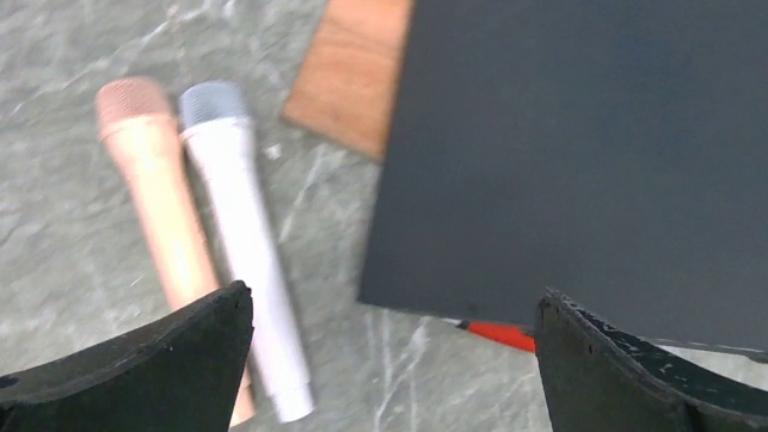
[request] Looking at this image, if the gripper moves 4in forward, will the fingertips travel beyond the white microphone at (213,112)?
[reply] no
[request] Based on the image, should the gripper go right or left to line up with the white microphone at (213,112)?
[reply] left
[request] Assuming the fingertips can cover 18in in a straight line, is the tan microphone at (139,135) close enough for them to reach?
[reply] yes
